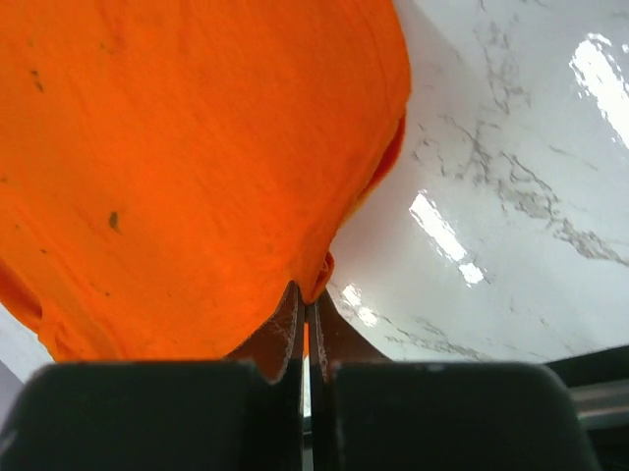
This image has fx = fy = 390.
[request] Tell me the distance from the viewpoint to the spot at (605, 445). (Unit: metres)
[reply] 0.205 m
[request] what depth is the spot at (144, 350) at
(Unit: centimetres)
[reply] 41.3 cm
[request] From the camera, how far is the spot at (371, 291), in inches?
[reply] 9.5 in
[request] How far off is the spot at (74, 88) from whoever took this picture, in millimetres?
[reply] 274 mm
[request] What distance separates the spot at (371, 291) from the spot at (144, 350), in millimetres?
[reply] 292 mm
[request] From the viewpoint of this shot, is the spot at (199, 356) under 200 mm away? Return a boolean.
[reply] false
